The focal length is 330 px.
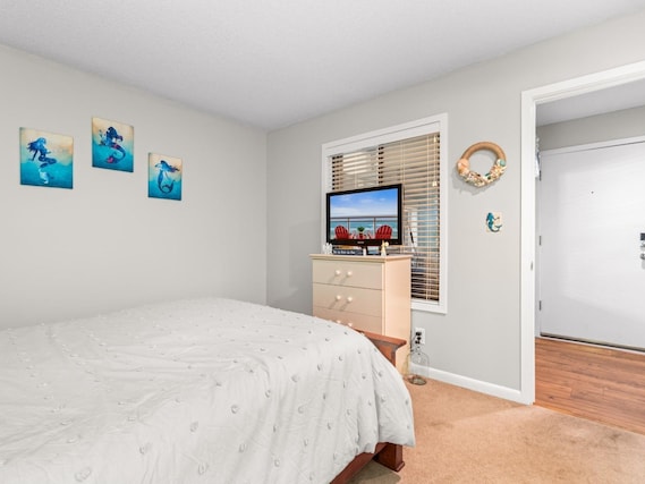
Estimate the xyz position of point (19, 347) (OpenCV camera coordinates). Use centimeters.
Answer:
(-134, 47, 145)

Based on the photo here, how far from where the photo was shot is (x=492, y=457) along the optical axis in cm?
177

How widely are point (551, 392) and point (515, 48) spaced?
2525mm

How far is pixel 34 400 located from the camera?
0.98m

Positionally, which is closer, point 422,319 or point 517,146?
point 517,146

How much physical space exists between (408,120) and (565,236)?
2.44 meters

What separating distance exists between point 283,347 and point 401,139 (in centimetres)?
229

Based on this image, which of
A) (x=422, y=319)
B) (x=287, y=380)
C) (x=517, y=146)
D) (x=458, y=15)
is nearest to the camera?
(x=287, y=380)

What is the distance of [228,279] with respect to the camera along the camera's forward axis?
368cm

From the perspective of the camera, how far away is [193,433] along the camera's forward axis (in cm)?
92

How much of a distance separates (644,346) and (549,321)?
81 centimetres

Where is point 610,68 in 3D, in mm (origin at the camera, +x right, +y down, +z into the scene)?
(1764, -1063, 2080)

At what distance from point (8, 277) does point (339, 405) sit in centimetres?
247

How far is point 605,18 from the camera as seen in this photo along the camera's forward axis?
2.07 metres

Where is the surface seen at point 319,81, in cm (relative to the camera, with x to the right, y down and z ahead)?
(-3, -136, 282)

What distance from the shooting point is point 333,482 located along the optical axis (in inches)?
54.0

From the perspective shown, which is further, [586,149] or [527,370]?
[586,149]

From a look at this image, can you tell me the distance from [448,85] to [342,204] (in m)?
1.30

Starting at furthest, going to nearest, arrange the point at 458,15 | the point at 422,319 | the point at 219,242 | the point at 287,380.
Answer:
the point at 219,242 → the point at 422,319 → the point at 458,15 → the point at 287,380

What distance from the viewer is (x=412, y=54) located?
243cm

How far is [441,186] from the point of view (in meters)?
2.74

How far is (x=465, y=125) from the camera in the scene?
103 inches

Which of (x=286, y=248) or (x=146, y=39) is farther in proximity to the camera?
(x=286, y=248)
